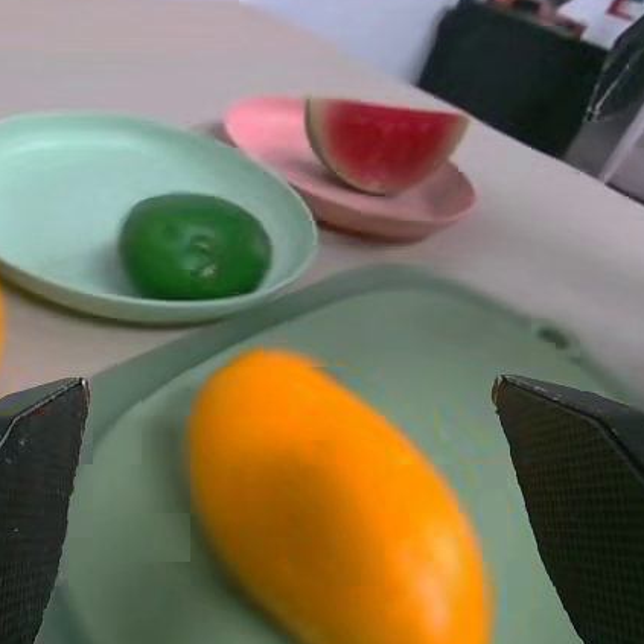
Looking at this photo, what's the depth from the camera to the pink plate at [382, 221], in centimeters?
37.4

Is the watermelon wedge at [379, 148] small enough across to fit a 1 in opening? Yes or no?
no

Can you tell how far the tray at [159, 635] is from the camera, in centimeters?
15.6

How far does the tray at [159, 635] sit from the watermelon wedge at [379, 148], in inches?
12.6

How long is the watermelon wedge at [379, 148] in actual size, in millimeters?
93

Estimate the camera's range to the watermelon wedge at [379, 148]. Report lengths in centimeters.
38.0

